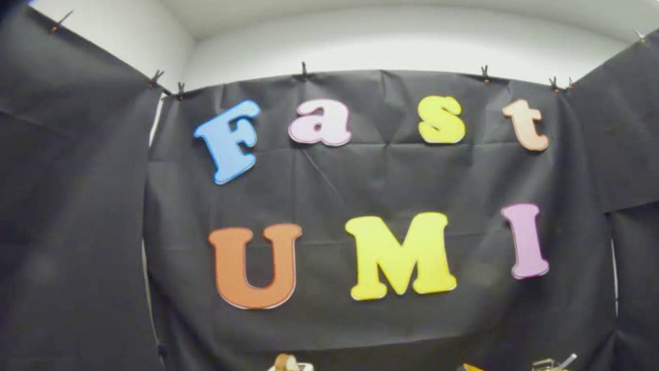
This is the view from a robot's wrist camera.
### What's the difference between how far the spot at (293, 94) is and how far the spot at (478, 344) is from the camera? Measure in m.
roughly 0.50 meters

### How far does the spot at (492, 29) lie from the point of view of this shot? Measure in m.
roughly 1.59 meters

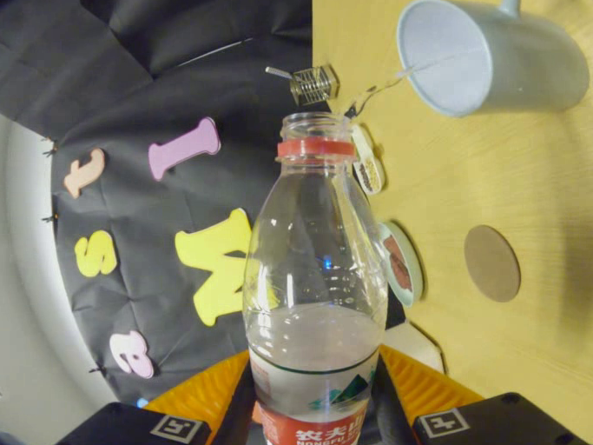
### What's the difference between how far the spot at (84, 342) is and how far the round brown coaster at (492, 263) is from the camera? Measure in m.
roughly 0.72 meters

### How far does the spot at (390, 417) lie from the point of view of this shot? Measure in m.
roughly 0.07 meters

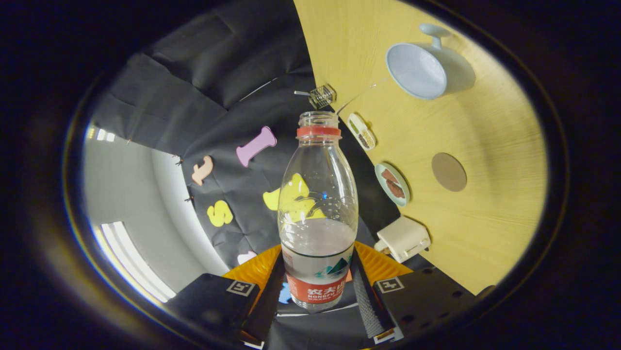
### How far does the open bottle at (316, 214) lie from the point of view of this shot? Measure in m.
roughly 0.10 meters

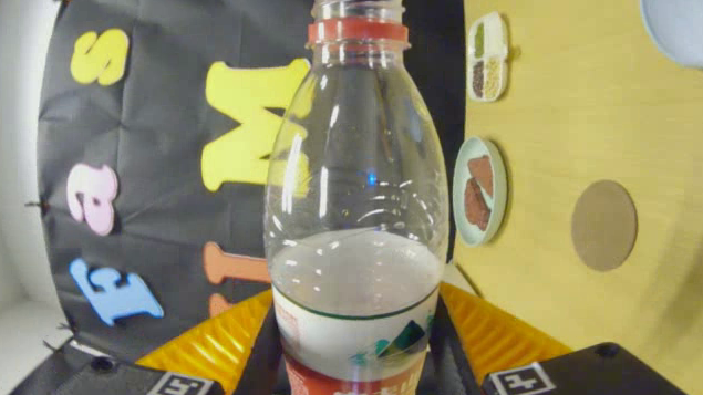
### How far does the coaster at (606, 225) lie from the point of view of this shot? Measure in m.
roughly 0.29 meters

